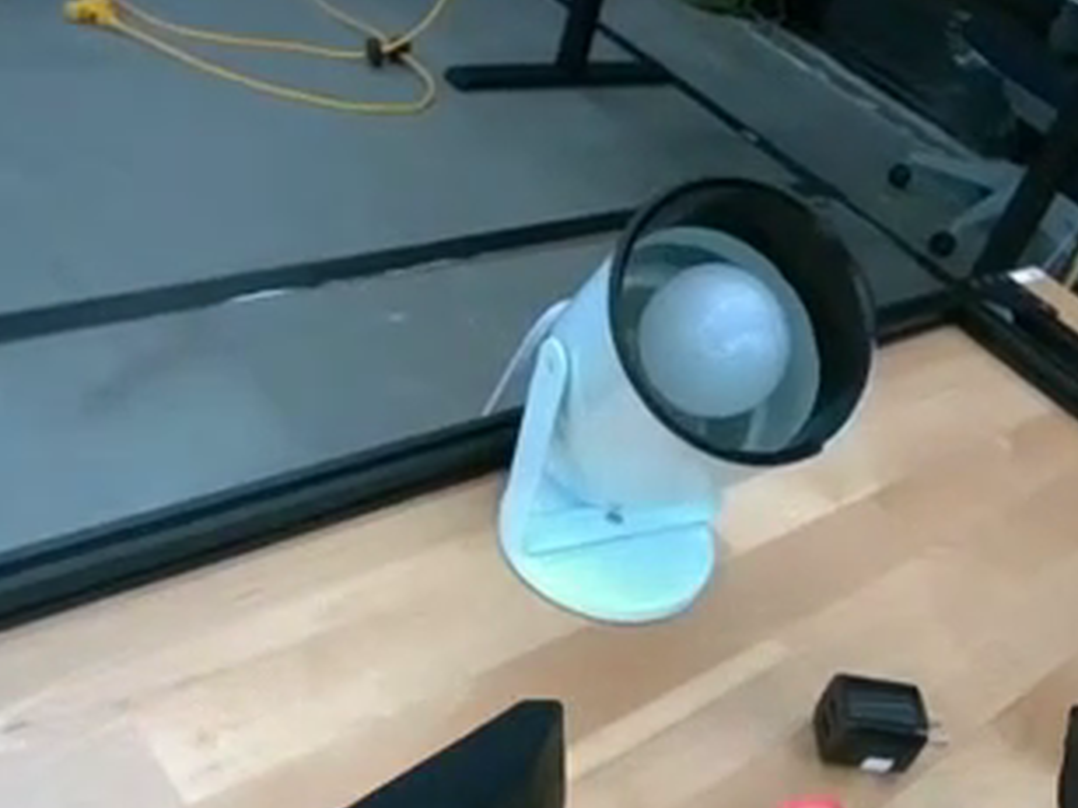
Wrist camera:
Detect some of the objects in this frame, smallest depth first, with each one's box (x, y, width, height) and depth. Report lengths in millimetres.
1. white lamp: [500, 178, 375, 445], 432 mm
2. black usb charger: [812, 675, 119, 98], 481 mm

